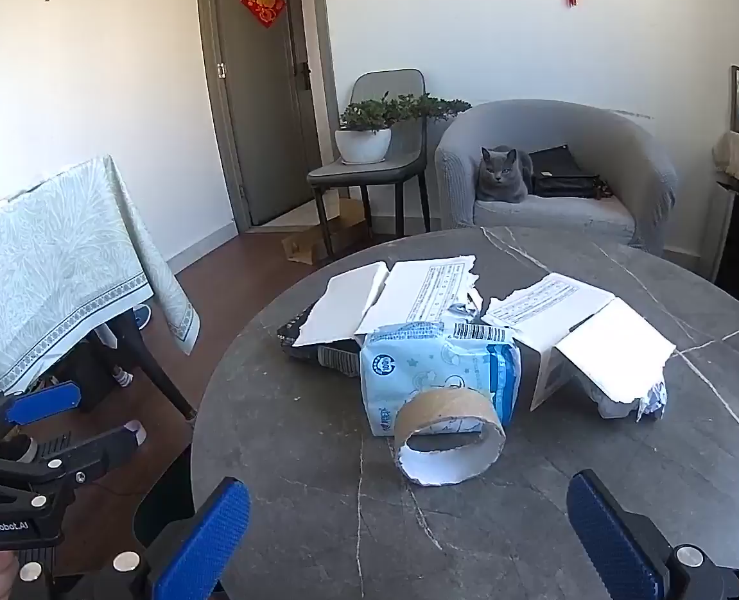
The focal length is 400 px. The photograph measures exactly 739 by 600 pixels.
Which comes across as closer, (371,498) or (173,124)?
(371,498)

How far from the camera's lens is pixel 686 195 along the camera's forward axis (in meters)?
1.217

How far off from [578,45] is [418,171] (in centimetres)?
87.7

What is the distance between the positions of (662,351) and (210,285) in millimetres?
1883

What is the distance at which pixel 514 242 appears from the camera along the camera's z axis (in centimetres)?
41.2

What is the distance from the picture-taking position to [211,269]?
202.3 cm

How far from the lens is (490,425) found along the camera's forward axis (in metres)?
0.160

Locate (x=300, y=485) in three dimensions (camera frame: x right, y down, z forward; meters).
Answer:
(-0.037, 0.092, 0.180)

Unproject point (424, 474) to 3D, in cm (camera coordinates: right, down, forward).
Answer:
(2.5, 8.2, 17.1)

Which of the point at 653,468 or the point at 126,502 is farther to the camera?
the point at 126,502

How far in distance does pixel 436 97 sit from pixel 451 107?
21.9cm

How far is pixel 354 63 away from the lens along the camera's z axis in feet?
5.366

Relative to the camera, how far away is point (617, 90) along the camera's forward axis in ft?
3.892

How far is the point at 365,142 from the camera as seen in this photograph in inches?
56.75

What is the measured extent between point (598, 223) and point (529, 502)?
40.64 inches

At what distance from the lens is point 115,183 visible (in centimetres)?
58.5

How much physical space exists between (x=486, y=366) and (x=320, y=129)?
120.70 inches

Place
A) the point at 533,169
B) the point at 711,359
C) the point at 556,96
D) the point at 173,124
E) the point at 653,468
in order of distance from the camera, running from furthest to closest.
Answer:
the point at 173,124
the point at 556,96
the point at 533,169
the point at 711,359
the point at 653,468

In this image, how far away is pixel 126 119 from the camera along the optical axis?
5.331 feet

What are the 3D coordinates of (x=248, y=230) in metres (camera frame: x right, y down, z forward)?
(-0.800, -0.479, 2.515)

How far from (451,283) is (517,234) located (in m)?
0.246

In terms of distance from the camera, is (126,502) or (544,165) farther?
(544,165)

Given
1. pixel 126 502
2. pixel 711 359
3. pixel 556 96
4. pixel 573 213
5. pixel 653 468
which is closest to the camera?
pixel 653 468
